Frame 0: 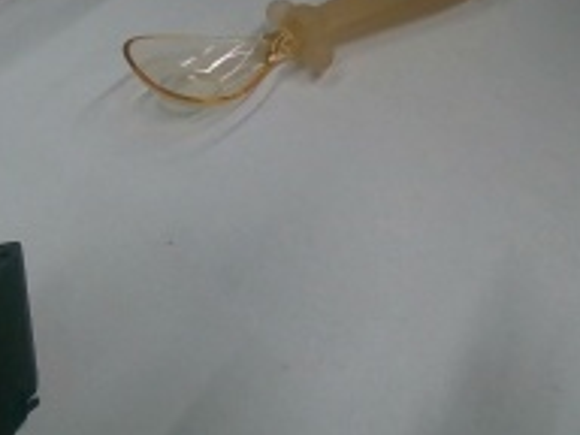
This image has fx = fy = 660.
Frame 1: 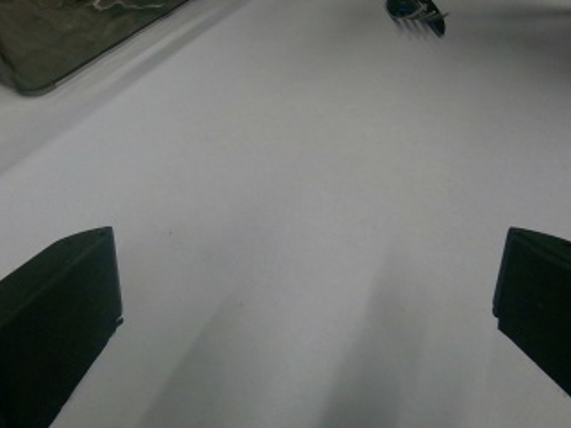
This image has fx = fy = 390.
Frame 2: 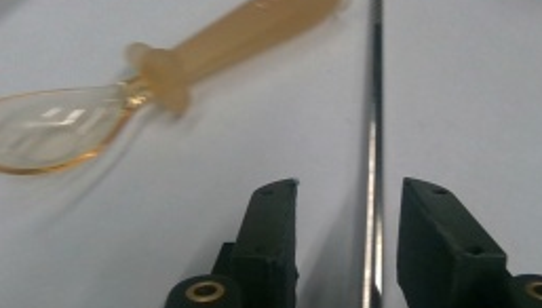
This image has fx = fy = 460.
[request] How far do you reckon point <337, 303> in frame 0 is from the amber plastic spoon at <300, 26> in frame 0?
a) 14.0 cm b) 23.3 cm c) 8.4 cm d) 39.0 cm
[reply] c)
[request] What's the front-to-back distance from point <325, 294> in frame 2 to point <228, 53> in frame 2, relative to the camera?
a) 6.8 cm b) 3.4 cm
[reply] b)
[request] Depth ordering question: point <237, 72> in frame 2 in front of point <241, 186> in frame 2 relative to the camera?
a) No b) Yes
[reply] a)
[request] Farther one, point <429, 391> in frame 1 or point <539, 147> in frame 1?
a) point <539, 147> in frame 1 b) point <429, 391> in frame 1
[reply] a)
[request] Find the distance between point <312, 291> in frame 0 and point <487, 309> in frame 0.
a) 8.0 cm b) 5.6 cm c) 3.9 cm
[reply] c)
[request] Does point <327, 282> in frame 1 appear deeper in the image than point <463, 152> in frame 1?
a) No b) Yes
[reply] a)
